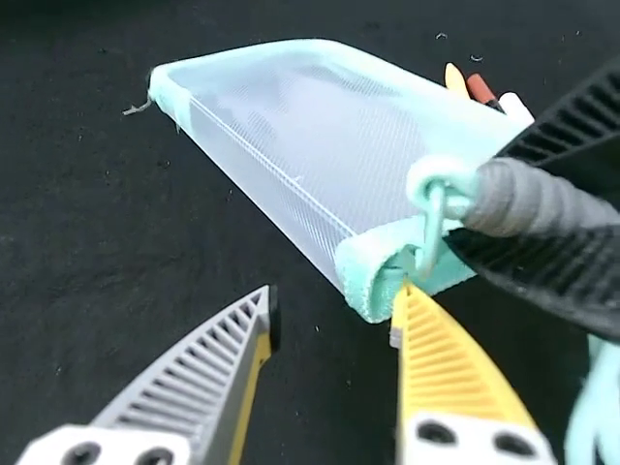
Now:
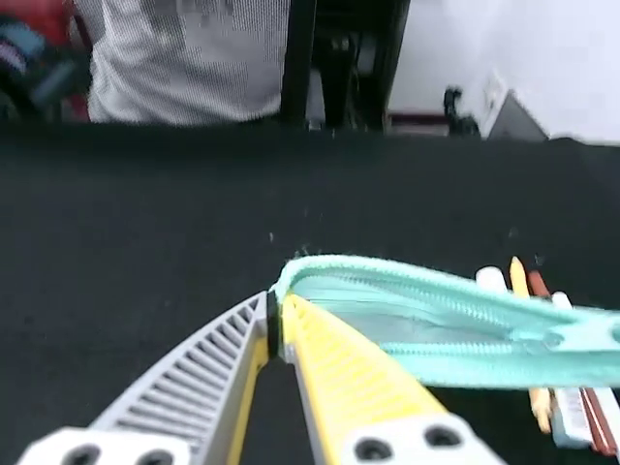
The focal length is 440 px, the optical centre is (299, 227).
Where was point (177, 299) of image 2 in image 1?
[15, 243]
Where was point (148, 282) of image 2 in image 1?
out of view
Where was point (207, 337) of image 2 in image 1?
on the gripper
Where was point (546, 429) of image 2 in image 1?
hidden
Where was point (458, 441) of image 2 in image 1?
on the gripper
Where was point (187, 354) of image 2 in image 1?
on the gripper
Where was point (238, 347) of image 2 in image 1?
on the gripper
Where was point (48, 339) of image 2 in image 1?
out of view
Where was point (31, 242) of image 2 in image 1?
out of view
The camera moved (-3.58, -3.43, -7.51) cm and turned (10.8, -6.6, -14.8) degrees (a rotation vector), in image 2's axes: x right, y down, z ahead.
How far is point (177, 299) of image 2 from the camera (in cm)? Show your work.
In image 1: (15, 243)
Lens distortion: small
Corrected for the turn = (15, 243) rotated by (-10.8, 6.6, 14.8) degrees = (74, 259)
Parallax in x = 74 − 177 = -103 px
Pixels from centre = 74 − 299 = -225 px
Depth = (focal length × move right − pixels from centre × move ahead) / parallax = (440 × (-3.58) − (-225) × (-7.51)) / (-103) = (-1575.2 − 1689.75) / (-103) = -3264.95 / (-103) = 31.7 cm
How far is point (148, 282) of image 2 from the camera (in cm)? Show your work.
In image 1: out of view, so can't triangulate
Depth ≈ 32.8 cm
